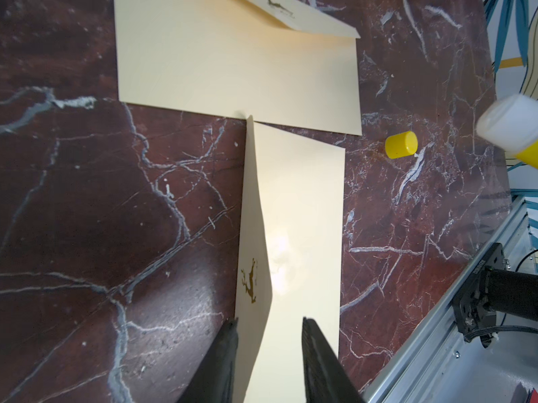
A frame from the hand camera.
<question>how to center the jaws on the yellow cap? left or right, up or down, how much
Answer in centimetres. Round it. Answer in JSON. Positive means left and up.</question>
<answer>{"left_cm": -15, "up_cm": 3}</answer>
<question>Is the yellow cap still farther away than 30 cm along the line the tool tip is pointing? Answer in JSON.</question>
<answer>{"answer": false}</answer>
